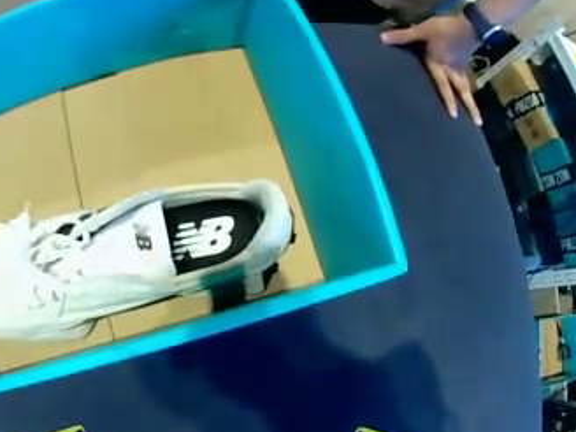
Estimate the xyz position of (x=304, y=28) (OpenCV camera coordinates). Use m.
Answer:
(0.019, -0.151, 0.271)

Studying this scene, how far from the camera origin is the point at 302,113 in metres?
0.321

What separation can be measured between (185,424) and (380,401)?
0.206 metres

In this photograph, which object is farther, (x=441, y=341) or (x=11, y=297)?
(x=441, y=341)

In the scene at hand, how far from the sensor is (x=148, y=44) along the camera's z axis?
1.134ft

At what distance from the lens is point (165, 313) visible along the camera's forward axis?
1.034 feet

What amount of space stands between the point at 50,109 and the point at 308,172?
28.3 centimetres

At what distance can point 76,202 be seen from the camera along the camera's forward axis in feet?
1.048

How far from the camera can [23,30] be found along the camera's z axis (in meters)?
0.239

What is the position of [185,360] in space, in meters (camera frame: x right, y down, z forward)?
(-0.093, 0.132, 0.311)

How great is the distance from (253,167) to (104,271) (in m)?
0.194

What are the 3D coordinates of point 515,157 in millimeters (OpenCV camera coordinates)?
(830, -259, 1160)

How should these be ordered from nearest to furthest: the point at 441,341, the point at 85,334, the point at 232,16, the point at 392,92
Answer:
the point at 85,334 → the point at 232,16 → the point at 441,341 → the point at 392,92

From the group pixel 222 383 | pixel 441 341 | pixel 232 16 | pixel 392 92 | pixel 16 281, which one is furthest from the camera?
pixel 392 92

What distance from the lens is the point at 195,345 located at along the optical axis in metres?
0.317

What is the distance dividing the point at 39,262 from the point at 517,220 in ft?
4.841

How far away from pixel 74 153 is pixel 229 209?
0.589 feet

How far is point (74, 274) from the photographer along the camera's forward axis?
22.0cm

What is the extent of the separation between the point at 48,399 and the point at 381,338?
34.7 cm

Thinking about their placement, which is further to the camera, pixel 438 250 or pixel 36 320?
pixel 438 250

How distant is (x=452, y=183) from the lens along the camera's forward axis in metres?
0.448

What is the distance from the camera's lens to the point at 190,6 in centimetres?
31.5
